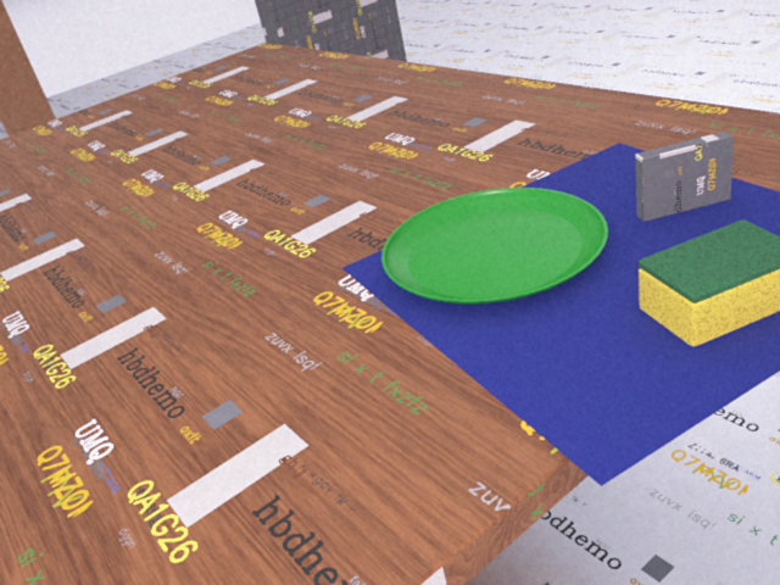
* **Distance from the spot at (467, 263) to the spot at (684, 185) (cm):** 18.5
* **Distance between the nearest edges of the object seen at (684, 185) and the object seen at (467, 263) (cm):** 3.2
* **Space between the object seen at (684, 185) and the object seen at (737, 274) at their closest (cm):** 9.4
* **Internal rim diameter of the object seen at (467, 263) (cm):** 17.8
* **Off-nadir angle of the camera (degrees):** 58
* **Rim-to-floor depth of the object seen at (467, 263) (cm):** 1.1
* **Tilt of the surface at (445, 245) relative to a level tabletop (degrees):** 0
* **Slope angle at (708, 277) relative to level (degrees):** 0
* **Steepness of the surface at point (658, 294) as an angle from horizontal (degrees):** 90
